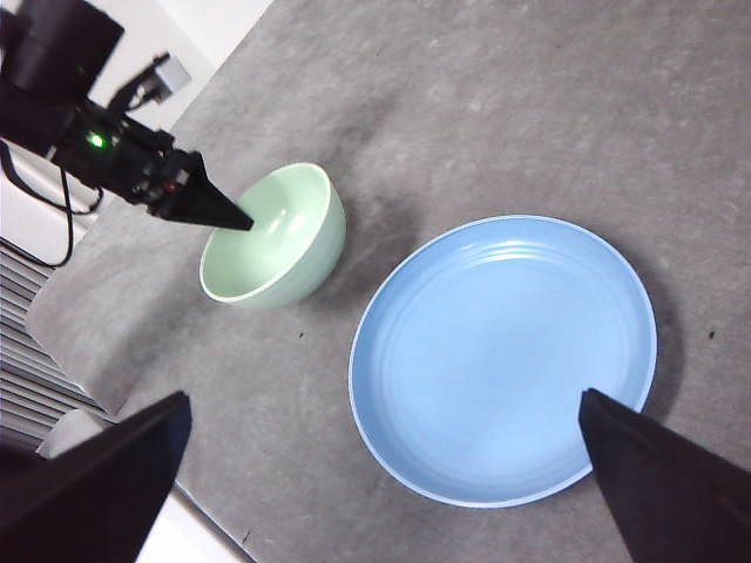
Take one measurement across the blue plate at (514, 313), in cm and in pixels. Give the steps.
Actual size ≈ 19.4 cm
Opposite edges: (401, 482), (598, 238)
Size in the image = sqrt((598 - 401)^2 + (482 - 238)^2) = 314 px
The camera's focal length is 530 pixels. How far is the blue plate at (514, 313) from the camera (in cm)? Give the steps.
Distance = focal length * actual size / size in the image = 530 * 19.4 / 314 = 32.7 cm
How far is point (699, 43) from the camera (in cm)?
41.0
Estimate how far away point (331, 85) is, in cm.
65.0
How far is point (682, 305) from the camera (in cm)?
31.6
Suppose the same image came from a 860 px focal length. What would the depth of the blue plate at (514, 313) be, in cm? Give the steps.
Distance = focal length * actual size / size in the image = 860 * 19.4 / 314 = 53.1 cm
